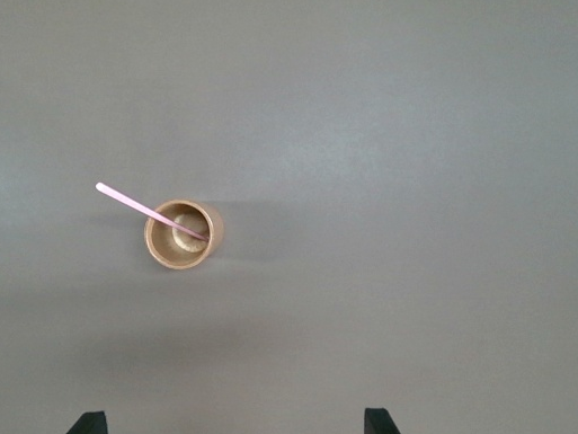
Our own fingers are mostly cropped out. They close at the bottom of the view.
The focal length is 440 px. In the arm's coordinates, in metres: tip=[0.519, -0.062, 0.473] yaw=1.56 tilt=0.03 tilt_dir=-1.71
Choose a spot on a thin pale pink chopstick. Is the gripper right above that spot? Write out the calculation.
Thin pale pink chopstick: pixel (156, 217)
Where the gripper would land: (265, 263)
Gap right in the image ≈ -0.138 m
Gap up in the image ≈ 0.070 m
Image right, in the arm's axes = (cos(yaw), sin(yaw)) = (cos(1.56), sin(1.56)) = (0.011, 1.000)
Image up, in the arm's axes = (-sin(yaw), cos(yaw)) = (-1.000, 0.011)
Move = gap right · image right + gap up · image up = -0.138 · (0.011, 1.000) + 0.070 · (-1.000, 0.011) = (-0.072, -0.137) m
Goal = tip + move = (0.519, -0.062) + (-0.072, -0.137) = (0.447, -0.199) m
Distance to move = √((-0.072)² + (-0.137)²) = 0.155 m
Lined up (within 0.02 m)? 0.155 ≥ 0.02, so no
